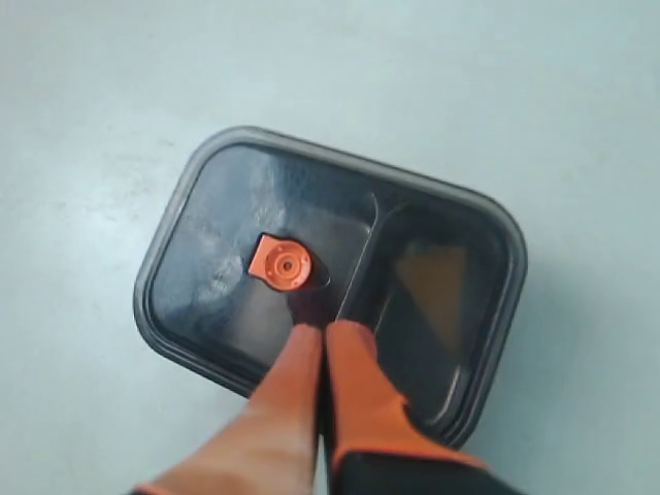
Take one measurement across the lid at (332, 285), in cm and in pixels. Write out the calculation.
Actual span: about 23.3 cm
Edges: (154, 233), (507, 336)
Apparent span = sqrt((507 - 154)^2 + (336 - 233)^2) = 368 px
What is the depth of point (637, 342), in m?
0.318
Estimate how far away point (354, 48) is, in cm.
43.7
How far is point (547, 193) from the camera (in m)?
0.359
